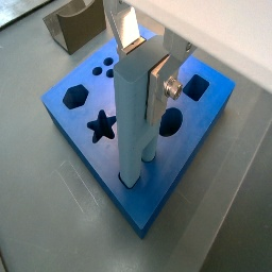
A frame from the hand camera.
1. Point (38, 119) to the blue board at (79, 117), how far?
A. 24.4 centimeters B. 12.4 centimeters C. 48.0 centimeters D. 6.3 centimeters
B
2. I'd like to know the distance between point (88, 53) and point (236, 81).
A. 23.6 centimeters B. 46.9 centimeters C. 16.7 centimeters D. 33.3 centimeters
D
3. Depth of the blue board at (79, 117) from the viewer?
A. 53.5 centimeters B. 36.7 centimeters C. 25.2 centimeters D. 77.9 centimeters
C
4. how far is it point (242, 114) to point (133, 188)
A. 14.7 centimeters B. 9.1 centimeters C. 37.8 centimeters D. 23.5 centimeters
D
5. Which is at less depth: point (242, 114) or point (133, 188)?
A. point (242, 114) B. point (133, 188)
B
